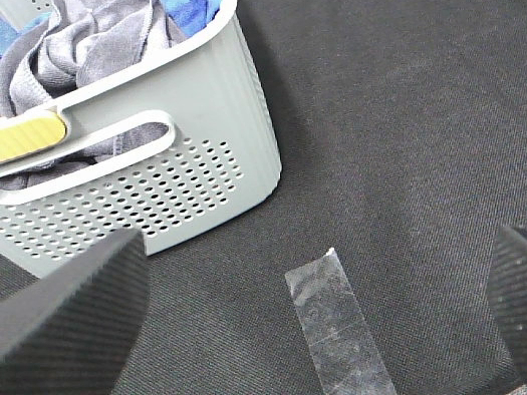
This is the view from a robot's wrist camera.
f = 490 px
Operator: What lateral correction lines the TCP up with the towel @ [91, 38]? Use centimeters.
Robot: Roughly 19.8 cm left.
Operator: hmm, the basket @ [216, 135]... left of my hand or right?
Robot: Pretty sure it's left.
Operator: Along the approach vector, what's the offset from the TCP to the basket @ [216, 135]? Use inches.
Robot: Roughly 9.0 in.
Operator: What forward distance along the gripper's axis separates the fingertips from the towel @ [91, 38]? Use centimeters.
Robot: About 34.7 cm.
